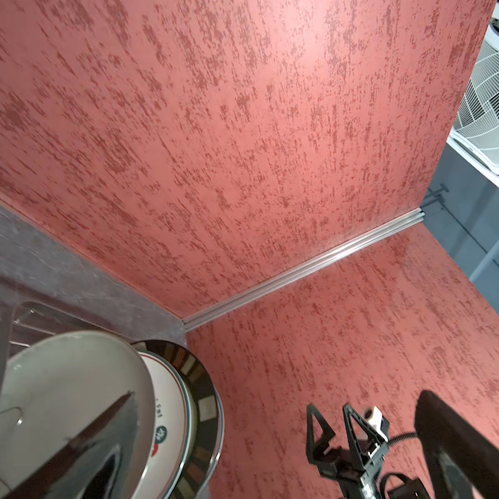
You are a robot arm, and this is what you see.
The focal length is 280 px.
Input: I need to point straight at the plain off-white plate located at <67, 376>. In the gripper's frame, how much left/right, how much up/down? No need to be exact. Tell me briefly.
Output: Shift 0.23 m to the left and 0.17 m down.
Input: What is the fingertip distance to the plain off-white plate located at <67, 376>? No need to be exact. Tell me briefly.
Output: Around 0.33 m to the plain off-white plate located at <67, 376>.
